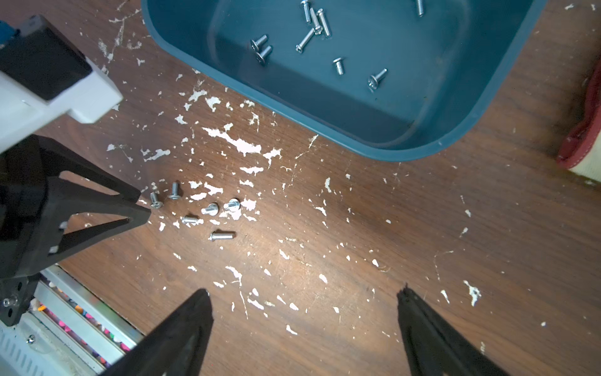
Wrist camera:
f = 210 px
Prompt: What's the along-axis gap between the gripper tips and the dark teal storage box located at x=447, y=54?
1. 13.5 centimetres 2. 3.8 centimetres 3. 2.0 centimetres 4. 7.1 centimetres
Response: 1. 13.5 centimetres

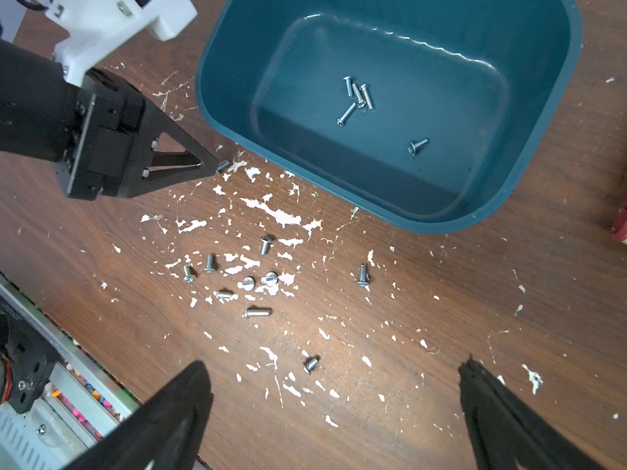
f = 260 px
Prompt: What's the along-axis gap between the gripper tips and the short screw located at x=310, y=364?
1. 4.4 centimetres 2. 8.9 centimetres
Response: 2. 8.9 centimetres

